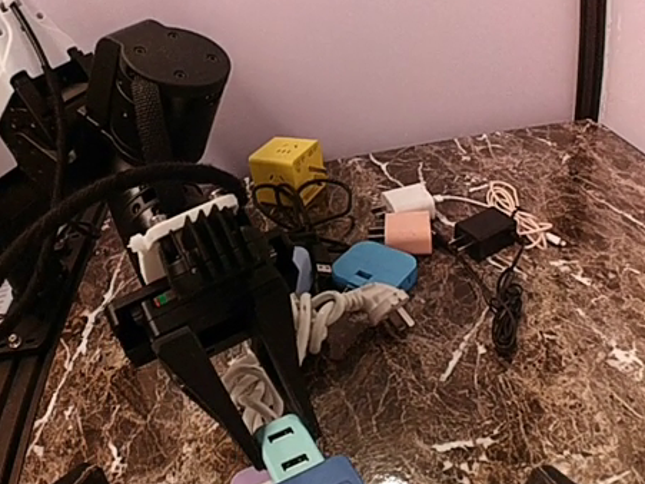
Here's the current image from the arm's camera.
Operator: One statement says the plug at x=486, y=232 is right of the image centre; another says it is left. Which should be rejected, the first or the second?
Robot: The second
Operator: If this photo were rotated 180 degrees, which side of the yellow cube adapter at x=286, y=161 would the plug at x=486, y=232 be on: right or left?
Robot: Left
